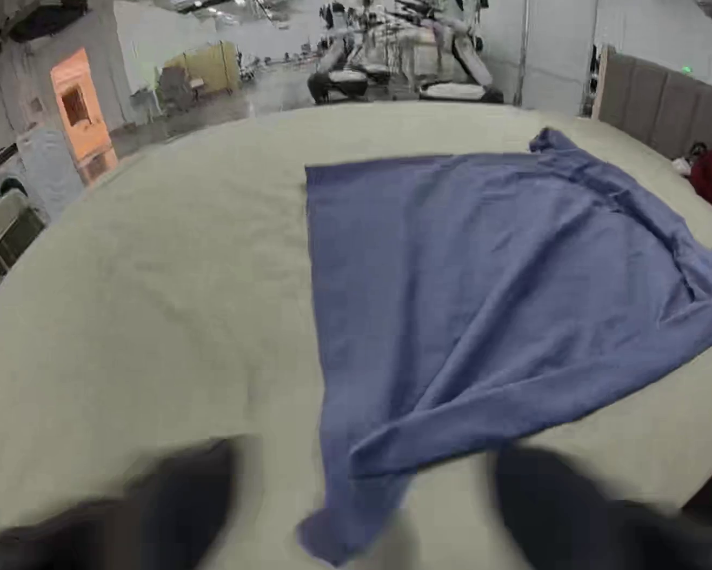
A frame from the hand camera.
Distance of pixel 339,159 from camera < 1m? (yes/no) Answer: yes
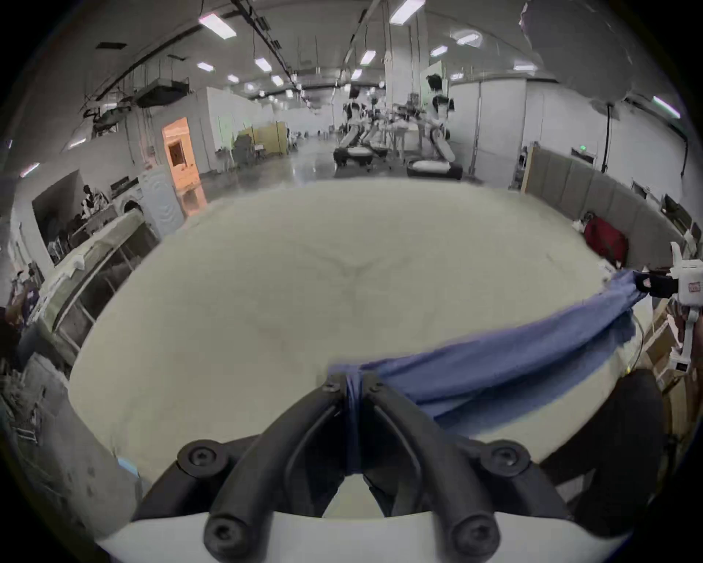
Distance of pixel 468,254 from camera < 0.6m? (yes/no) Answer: yes
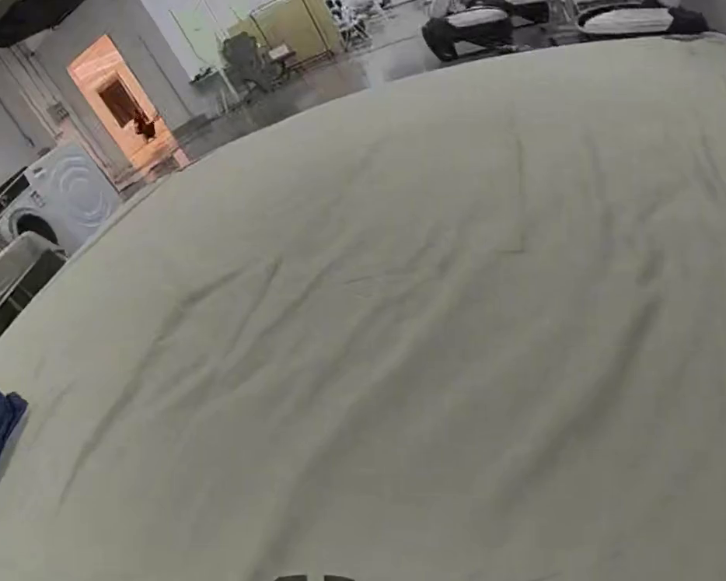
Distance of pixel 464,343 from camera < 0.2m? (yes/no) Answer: no
